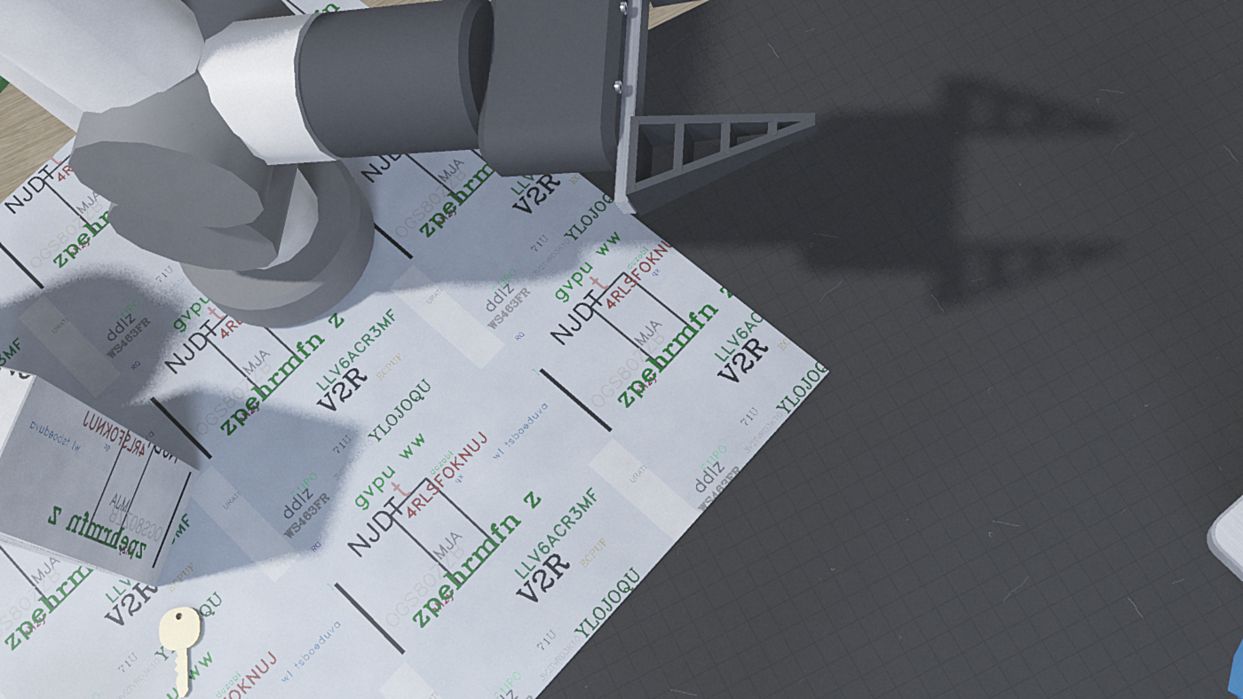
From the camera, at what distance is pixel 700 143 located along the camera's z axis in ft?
2.38

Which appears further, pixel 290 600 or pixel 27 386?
pixel 290 600

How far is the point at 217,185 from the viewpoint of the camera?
0.54 metres

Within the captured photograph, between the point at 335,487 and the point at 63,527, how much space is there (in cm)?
14.2

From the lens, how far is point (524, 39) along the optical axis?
1.639 feet

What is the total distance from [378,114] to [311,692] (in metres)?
0.31

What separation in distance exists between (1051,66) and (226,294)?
477 mm

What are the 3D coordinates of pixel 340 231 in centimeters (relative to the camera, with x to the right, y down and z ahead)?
(-15.3, -6.4, 68.9)

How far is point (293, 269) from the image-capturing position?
68.5 cm

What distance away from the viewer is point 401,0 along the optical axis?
1899 mm

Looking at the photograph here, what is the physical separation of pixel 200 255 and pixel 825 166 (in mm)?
340

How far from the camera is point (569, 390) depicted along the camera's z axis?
0.68 meters

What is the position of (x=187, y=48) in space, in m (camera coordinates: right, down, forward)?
(-0.178, -0.123, 0.517)

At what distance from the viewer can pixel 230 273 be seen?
68.8cm

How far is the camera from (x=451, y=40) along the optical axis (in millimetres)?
491

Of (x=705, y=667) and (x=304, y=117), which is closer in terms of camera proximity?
(x=304, y=117)

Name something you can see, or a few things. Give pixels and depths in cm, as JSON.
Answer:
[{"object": "key", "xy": [181, 640], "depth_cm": 65.4}]

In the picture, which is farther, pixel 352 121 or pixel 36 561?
pixel 36 561
